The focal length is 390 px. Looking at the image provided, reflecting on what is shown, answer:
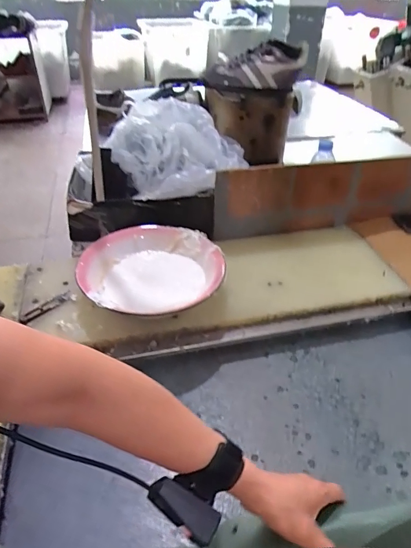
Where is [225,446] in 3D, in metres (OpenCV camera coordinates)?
(0.020, 0.173, 0.395)

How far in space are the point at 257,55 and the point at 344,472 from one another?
85.3cm

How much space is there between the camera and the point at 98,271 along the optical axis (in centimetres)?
70.8

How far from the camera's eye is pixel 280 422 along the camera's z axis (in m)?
0.597

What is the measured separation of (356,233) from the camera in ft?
2.985

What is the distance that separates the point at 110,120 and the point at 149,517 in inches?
52.85

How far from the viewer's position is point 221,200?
828mm

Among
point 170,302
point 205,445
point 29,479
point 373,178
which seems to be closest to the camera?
point 205,445

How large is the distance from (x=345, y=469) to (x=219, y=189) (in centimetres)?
54.4

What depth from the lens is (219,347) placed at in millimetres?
695

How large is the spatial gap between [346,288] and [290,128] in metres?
0.735

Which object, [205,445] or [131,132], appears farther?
[131,132]

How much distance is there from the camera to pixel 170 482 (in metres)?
0.381

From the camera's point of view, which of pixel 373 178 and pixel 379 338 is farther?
pixel 373 178

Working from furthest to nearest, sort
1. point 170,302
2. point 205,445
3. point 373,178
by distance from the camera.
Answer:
point 373,178
point 170,302
point 205,445

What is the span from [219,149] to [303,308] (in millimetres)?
396

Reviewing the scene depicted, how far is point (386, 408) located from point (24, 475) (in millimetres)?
541

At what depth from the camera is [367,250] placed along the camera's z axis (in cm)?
86.2

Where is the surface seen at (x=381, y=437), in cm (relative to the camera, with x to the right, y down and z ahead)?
(26.2, 24.2, 58.3)

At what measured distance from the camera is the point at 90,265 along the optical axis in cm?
69.8

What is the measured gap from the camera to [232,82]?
0.937 meters

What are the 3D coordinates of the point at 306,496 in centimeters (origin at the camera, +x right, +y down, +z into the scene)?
(10.7, 23.7, 41.7)

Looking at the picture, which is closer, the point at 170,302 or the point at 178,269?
the point at 170,302
